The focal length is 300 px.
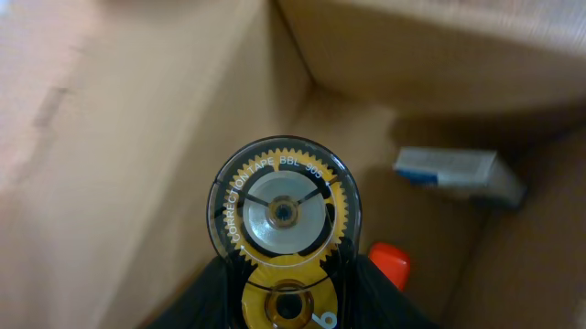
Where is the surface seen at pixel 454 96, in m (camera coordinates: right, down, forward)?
(0.075, -0.032, 0.137)

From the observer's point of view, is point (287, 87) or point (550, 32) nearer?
point (550, 32)

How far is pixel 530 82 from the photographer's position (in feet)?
0.34

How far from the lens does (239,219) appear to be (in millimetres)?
92

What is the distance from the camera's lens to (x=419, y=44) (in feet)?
0.37

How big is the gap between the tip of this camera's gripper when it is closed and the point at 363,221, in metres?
0.10

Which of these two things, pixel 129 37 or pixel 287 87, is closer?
pixel 129 37

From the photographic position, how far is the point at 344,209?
0.09 meters

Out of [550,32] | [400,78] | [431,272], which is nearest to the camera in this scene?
[550,32]

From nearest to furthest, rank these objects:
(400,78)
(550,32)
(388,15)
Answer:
1. (550,32)
2. (388,15)
3. (400,78)

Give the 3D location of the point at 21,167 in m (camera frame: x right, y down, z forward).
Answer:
(-0.154, 0.001, 0.167)

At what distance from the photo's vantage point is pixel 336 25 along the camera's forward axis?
124 mm

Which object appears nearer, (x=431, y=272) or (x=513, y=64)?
(x=513, y=64)

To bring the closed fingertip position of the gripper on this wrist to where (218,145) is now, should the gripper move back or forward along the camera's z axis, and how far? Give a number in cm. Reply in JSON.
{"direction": "forward", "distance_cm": 4.9}

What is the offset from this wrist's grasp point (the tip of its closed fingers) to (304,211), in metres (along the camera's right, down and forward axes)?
(0.004, -0.019, -0.002)

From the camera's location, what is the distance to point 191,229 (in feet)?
0.49

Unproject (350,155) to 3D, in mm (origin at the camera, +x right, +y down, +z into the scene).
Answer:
(37, -6, 195)

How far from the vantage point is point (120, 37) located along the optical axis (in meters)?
0.15

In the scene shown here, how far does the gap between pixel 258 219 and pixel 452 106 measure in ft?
0.37

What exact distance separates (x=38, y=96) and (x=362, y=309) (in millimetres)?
214

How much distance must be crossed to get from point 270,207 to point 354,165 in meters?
0.11

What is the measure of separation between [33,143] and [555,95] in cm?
25.3

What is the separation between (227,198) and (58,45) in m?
0.17

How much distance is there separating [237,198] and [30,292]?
124 millimetres

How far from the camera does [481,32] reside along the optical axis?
0.09m

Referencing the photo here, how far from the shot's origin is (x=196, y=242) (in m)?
0.16

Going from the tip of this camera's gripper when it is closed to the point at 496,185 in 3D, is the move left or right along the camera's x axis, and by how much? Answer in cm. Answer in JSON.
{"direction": "right", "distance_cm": 8.7}
